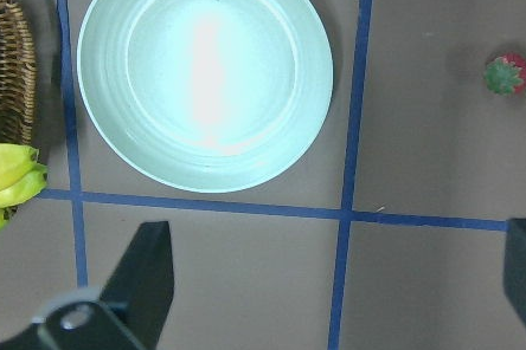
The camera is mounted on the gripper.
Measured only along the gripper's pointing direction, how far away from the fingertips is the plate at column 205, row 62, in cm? Around 28.4 centimeters
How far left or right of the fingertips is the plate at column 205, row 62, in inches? Left: 3.6 inches
